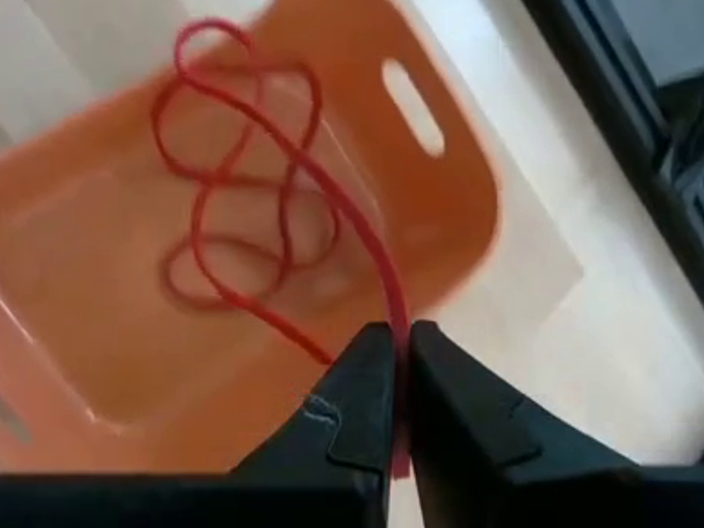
what's the real distance the orange basket at column 46, row 347 to the spot at pixel column 42, row 229
Measure in centimetres. -> 3.7
At what distance from the camera does the orange basket at column 46, row 347 appear, in centimetres? -> 18.4
Would you say the spot at pixel column 182, row 274 lies more than 50 cm from where the camera is? Answer yes or no. -> no
Depth to the spot at pixel column 58, row 285, please. Measure in centimetres. -> 18.7
what's the real distance the spot at pixel column 527, row 247 to the spot at pixel column 68, row 189
Measure in centimetres. -> 18.6
What's the distance to the spot at pixel column 527, row 247 from the camera position, in centimetres? -> 26.4
